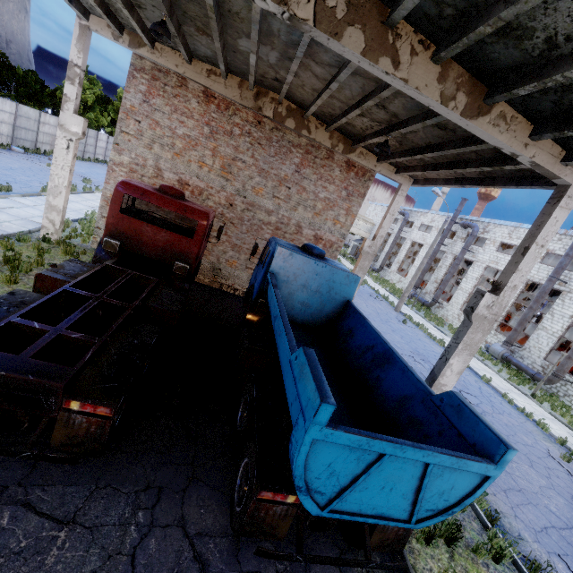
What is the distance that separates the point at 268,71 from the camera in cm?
920

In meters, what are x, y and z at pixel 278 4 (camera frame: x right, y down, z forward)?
(-0.12, -4.33, 4.41)

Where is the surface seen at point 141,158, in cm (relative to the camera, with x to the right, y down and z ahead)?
(-585, -516, 1159)

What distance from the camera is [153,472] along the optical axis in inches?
193

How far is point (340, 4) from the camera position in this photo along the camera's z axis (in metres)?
4.51

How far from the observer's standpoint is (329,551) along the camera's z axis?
15.9 ft

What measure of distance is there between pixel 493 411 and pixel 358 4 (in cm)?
1590

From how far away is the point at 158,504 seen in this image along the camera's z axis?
4496 mm

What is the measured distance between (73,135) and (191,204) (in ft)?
18.4

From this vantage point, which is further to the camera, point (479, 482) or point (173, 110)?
point (173, 110)

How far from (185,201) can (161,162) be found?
155 inches

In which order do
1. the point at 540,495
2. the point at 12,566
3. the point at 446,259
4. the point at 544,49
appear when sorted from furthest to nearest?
1. the point at 446,259
2. the point at 540,495
3. the point at 544,49
4. the point at 12,566

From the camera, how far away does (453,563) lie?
5531 millimetres

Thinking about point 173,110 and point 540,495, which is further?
point 173,110

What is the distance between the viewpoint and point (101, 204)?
39.2 feet

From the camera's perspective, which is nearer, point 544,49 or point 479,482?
point 479,482

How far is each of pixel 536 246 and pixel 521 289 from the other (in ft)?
76.3

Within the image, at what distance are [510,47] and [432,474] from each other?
6207 millimetres

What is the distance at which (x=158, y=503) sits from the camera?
4504 mm

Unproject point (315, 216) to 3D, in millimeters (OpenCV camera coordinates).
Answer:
(1353, -3268, 13320)

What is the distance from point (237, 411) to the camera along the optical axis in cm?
656

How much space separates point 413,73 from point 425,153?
434 centimetres

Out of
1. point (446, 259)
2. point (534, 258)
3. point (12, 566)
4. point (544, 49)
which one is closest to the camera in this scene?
point (12, 566)
